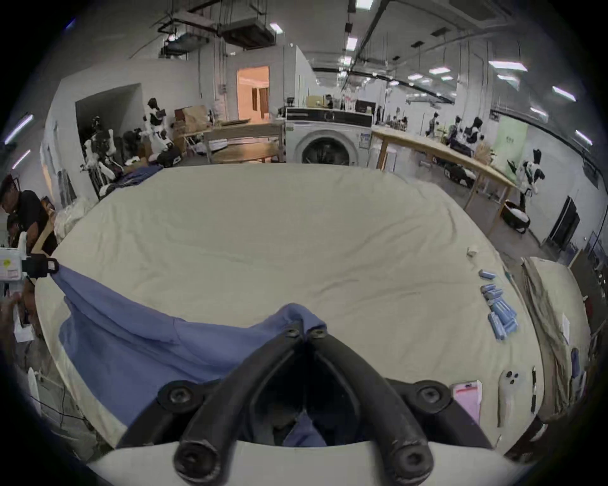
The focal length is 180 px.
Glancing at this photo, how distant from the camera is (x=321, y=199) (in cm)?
54.5

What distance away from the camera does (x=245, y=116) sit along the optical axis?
521.9 cm

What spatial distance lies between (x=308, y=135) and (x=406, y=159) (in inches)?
143.12

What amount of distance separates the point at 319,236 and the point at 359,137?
100.2 cm

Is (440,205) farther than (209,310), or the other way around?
(440,205)

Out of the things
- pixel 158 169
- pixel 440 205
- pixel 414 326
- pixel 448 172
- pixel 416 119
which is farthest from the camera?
pixel 416 119

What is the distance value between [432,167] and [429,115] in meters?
3.363

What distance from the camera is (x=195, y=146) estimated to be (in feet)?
10.867

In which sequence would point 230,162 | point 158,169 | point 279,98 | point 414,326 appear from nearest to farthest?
point 414,326 → point 158,169 → point 230,162 → point 279,98

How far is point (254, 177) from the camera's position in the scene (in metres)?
0.684

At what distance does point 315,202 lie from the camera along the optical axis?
53.0 cm

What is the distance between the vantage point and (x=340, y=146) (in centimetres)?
114.4

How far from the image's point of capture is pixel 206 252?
36.3 cm

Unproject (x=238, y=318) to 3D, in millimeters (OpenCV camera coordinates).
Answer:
(-105, 121, 261)

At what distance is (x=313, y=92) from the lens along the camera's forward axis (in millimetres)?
5603

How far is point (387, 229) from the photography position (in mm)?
442

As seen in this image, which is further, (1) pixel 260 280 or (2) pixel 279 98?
(2) pixel 279 98

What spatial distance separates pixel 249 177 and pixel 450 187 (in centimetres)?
359.6

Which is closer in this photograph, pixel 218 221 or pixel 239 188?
pixel 218 221

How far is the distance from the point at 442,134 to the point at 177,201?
6.931m

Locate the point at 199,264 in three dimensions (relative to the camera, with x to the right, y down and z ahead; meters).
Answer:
(-0.218, 0.045, 0.336)

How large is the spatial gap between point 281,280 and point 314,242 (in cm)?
12.3

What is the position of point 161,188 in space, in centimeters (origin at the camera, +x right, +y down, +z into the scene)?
(-66.4, -25.3, 64.1)
